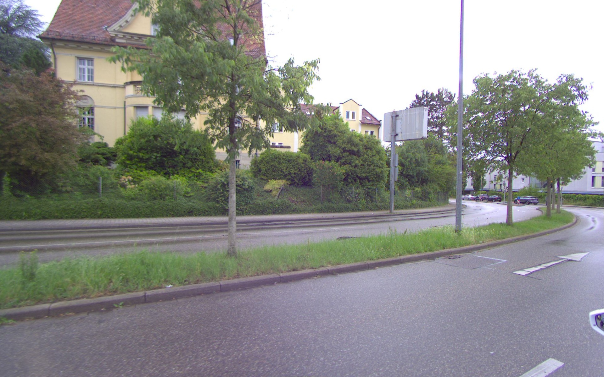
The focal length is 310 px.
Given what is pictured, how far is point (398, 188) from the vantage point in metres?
30.8

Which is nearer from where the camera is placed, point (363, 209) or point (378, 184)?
point (363, 209)

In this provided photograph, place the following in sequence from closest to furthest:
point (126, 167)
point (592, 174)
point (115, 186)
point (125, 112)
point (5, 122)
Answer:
point (5, 122)
point (115, 186)
point (126, 167)
point (125, 112)
point (592, 174)

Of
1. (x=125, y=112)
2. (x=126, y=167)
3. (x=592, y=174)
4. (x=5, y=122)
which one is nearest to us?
(x=5, y=122)

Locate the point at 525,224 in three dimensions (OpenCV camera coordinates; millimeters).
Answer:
(8894, 1295, 12470)

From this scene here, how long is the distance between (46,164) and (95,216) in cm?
281

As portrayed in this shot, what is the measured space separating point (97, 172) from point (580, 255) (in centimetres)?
1756

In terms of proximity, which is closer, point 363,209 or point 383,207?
point 363,209

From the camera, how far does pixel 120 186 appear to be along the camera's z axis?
1523 centimetres

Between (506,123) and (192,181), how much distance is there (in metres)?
15.2

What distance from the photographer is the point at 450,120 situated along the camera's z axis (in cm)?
1286

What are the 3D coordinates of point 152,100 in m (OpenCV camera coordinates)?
(-2.83, -1.63, 5.78)

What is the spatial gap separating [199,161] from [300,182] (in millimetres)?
7147

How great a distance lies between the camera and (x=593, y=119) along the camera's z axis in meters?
16.4

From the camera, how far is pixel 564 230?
13062 mm

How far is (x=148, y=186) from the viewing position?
578 inches

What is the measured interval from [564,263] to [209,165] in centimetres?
1659

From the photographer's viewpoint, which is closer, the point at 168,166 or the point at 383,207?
the point at 168,166

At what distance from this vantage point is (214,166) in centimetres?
1881

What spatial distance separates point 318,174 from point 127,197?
11.5m

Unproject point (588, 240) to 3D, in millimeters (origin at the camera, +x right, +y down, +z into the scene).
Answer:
(9478, 1583, 10346)

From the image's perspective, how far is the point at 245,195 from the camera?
16.7 m

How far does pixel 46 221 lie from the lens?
1131 cm
